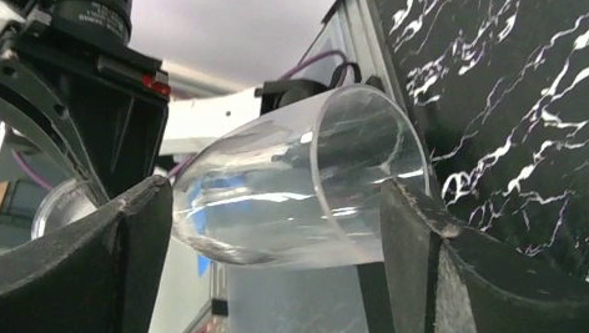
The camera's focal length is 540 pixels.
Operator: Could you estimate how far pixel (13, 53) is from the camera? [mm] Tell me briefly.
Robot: Pixel (13, 53) appears at a camera distance of 279 mm.
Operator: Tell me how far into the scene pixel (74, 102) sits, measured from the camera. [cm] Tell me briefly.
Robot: The distance between the lens and pixel (74, 102) is 30 cm.
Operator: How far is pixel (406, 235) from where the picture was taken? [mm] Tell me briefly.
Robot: The z-distance from the camera to pixel (406, 235) is 110 mm.
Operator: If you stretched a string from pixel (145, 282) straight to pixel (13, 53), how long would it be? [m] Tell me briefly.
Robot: The estimated distance from pixel (13, 53) to pixel (145, 282) is 0.21 m.
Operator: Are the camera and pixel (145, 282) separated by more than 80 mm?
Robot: yes
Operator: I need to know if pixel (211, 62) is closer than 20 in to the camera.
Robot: no
